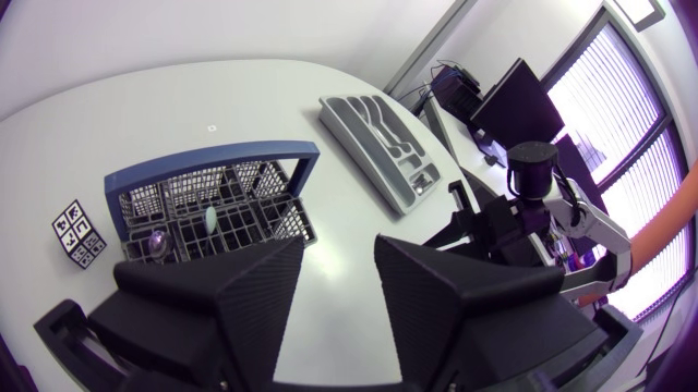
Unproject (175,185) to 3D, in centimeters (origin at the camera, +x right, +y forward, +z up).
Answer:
(-19.0, 24.3, -0.9)

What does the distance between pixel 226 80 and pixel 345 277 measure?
54.6 cm

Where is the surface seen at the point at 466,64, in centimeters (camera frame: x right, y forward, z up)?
(112.8, 181.4, 100.1)

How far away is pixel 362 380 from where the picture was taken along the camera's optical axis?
0.301 m

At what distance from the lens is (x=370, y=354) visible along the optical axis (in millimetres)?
338

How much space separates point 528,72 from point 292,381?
4.703 ft

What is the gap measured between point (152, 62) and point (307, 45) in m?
0.529

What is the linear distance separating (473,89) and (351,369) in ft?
4.744

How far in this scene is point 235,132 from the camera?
0.479 metres

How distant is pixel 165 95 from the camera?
433 mm

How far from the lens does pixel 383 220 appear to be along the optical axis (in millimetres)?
540

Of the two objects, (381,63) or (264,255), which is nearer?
(264,255)

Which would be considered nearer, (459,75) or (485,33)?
(459,75)

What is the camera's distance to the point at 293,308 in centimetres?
33.5

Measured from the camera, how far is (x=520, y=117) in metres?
1.061

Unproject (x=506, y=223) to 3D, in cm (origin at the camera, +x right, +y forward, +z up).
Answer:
(17.5, 21.2, -4.8)

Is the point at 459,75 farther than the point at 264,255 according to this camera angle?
Yes

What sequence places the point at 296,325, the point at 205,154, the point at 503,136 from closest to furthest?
the point at 205,154, the point at 296,325, the point at 503,136

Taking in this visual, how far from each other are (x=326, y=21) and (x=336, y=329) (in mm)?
883

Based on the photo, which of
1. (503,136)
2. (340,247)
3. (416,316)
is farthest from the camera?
(503,136)

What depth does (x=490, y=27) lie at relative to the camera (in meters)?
1.536

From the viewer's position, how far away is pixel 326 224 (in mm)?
460

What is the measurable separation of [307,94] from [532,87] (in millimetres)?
1146
